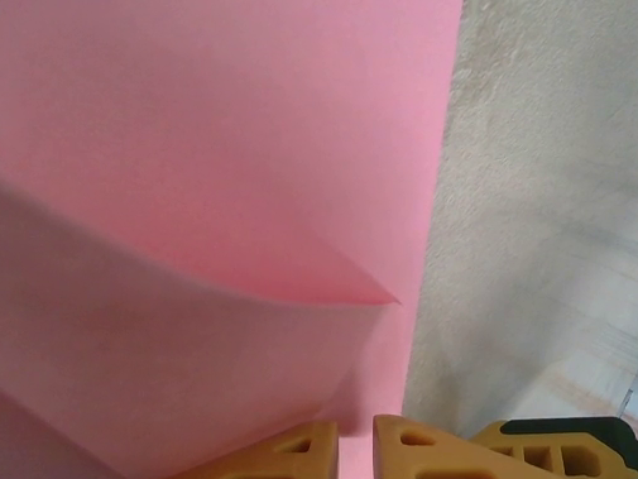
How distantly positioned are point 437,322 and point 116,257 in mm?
80

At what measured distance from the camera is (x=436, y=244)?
0.323ft

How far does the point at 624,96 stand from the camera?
145 millimetres

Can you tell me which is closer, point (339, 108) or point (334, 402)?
point (339, 108)

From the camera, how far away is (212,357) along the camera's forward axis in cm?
6.6

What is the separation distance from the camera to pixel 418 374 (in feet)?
0.383

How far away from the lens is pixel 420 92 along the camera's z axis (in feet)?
0.252

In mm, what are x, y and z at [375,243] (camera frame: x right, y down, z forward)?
(10, 1, 84)

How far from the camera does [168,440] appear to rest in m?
0.066

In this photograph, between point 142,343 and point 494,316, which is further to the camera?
point 494,316

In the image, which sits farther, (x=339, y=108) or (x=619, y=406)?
(x=619, y=406)

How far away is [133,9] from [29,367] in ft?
0.116

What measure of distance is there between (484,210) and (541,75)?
0.101ft

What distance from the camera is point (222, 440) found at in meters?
0.074

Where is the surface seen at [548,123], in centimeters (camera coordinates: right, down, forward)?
(5.4, -2.8, 11.4)

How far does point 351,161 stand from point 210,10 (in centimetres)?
3.0

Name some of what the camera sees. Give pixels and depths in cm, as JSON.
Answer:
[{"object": "paper", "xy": [176, 336], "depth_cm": 6.1}]

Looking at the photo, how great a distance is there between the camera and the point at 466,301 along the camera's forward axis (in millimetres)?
120
